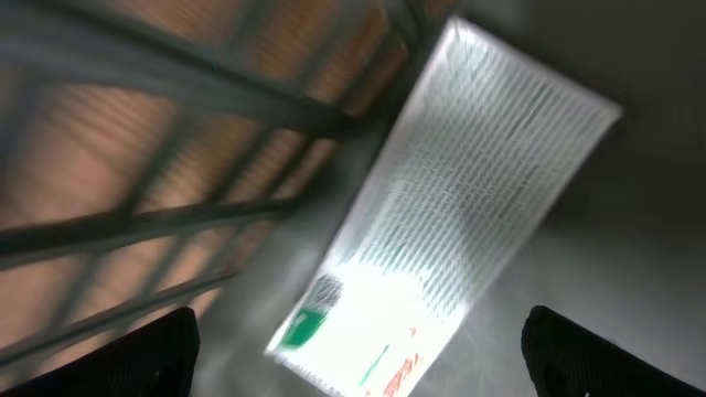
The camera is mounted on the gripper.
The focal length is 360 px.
Measure how much further back point (254, 265) is relative to point (609, 152). Tell me briefly. Answer: The front-to-back separation from point (609, 152) back to point (254, 265) is 30 mm.
Measure how much further back point (557, 151) is relative to point (141, 351). Tell me briefly. Answer: The front-to-back separation from point (141, 351) back to point (557, 151) is 49 mm.
depth from camera for point (343, 231)
Tell me briefly. Answer: Looking through the camera, point (343, 231) is about 143 mm away.
How far off is point (392, 227) from whoever took this picture? Tell me briefly. Answer: Point (392, 227) lies at roughly 139 mm from the camera.
